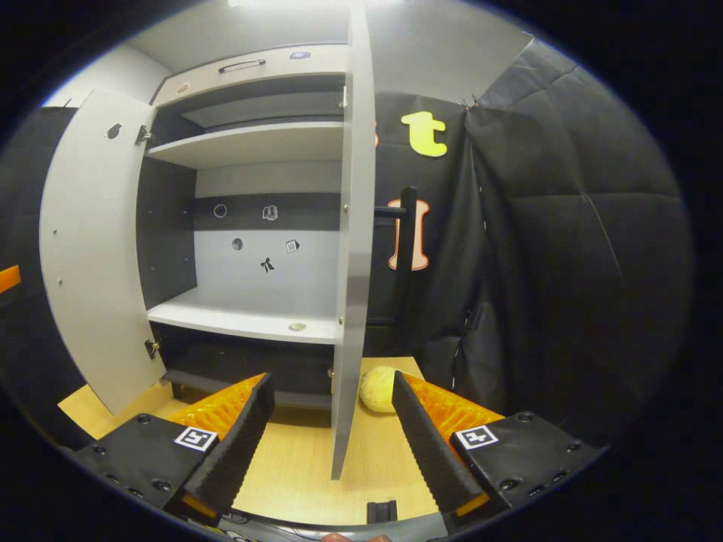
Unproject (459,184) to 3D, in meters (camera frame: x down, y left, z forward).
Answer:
(-0.386, -0.397, 0.839)

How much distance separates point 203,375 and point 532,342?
830mm

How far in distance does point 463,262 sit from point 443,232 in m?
0.146

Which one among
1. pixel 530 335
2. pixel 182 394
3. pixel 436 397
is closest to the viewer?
pixel 436 397

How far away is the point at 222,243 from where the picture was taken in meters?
0.499

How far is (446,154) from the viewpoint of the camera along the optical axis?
822mm

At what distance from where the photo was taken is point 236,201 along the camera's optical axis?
1.624ft

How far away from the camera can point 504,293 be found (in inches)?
27.63

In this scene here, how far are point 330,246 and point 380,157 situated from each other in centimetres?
49.4

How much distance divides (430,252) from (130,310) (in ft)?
2.922

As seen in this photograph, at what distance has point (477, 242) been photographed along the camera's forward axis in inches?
32.69

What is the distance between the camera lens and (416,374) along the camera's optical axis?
68.7cm

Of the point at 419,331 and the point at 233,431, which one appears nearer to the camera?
the point at 233,431

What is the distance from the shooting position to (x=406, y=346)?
866 mm

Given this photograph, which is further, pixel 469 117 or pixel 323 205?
pixel 469 117

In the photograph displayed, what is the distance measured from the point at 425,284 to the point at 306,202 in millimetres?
552

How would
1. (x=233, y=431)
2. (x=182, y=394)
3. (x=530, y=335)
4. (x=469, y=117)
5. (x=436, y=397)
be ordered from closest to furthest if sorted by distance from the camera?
(x=233, y=431)
(x=436, y=397)
(x=182, y=394)
(x=530, y=335)
(x=469, y=117)

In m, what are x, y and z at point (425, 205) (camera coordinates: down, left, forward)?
(-0.269, -0.235, 0.823)

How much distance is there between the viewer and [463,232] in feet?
2.782

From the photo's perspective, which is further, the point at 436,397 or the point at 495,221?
the point at 495,221

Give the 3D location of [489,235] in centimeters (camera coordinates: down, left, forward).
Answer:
(-14.9, -47.4, 78.9)

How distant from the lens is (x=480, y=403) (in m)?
0.672

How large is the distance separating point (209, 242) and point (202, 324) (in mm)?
260
